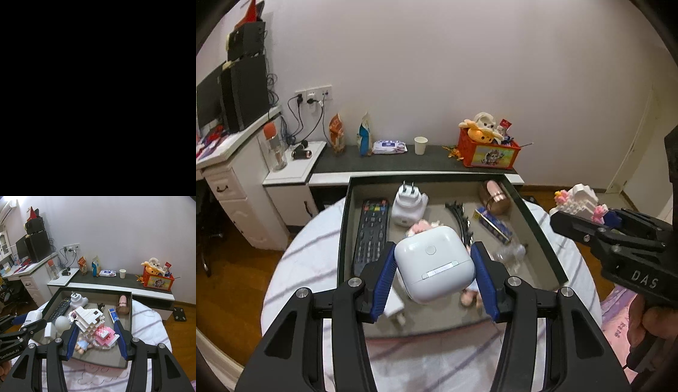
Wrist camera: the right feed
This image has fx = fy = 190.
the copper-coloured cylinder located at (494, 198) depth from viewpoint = 31.1 cm.
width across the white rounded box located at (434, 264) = 4.1 cm.
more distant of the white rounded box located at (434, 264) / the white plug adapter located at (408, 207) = The white plug adapter.
